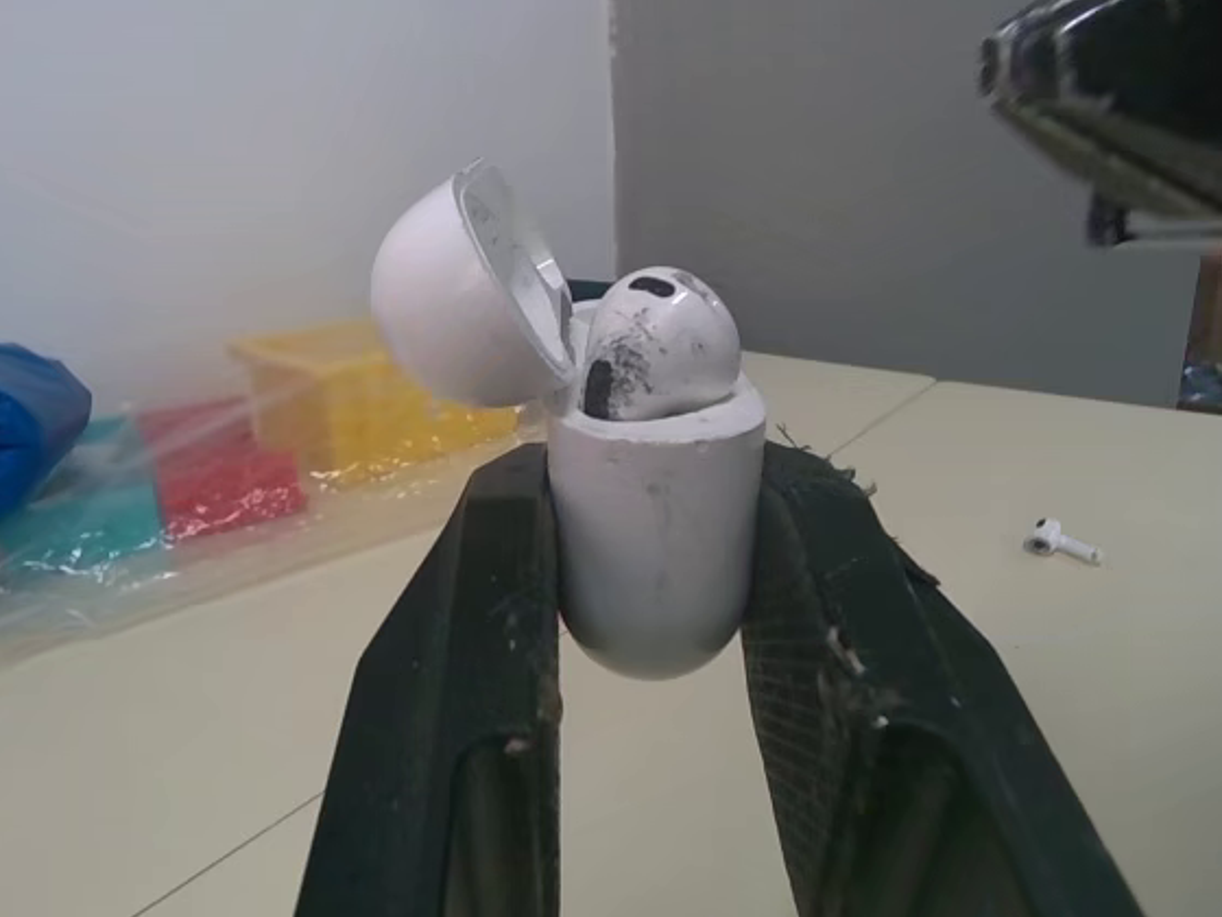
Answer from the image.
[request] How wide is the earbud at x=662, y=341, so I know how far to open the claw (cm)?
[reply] ~1.4 centimetres
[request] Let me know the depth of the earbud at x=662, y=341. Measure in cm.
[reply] ~7.5 centimetres
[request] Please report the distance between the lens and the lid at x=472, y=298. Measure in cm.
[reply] ~7.0 centimetres
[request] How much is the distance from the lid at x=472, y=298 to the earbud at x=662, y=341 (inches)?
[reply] ~0.7 inches
